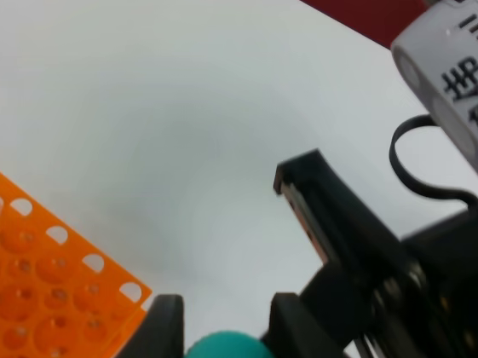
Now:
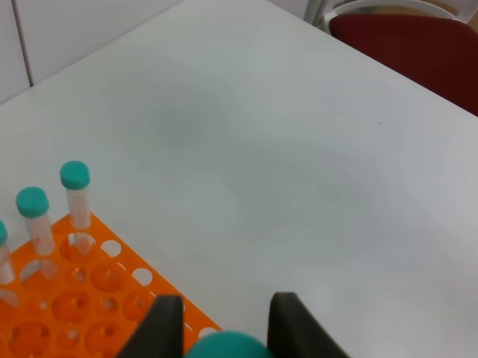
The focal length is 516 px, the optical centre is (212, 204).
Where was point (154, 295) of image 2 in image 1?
[72, 253]
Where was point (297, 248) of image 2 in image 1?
[223, 197]
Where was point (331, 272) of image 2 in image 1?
[257, 219]
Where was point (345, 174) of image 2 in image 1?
[270, 120]
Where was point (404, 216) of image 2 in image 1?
[328, 159]
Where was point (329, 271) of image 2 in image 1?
[254, 218]
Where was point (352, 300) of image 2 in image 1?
[277, 245]
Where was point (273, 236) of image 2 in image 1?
[197, 186]
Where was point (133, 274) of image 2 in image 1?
[47, 233]
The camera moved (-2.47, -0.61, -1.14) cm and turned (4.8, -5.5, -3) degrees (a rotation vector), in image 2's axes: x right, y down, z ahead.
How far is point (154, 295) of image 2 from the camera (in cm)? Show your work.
Match in image 1: (72, 253)
Lens distortion: small
With the camera's turn undone = (72, 253) rotated by (-4.8, 5.5, 3) degrees = (119, 289)
Disparity in x = 119 - 154 = -35 px
Pixels from centre = 119 - 212 = -93 px
Depth = (focal length * move right - pixels from centre * move ahead) / disparity = (516 * (-2.47) - (-93) * (-1.14)) / (-35) = (-1274.52 - 106.02) / (-35) = -1380.54 / (-35) = 39.4 cm
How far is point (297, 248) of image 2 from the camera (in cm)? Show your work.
Match in image 1: (223, 197)
Lens distortion: small
With the camera's turn undone = (223, 197) rotated by (-4.8, 5.5, 3) degrees = (272, 242)
Disparity in x = 272 - 297 = -25 px
Pixels from centre = 272 - 212 = 60 px
Depth = (focal length * move right - pixels from centre * move ahead) / disparity = (516 * (-2.47) - 60 * (-1.14)) / (-25) = (-1274.52 - (-68.4)) / (-25) = -1206.12 / (-25) = 48.2 cm
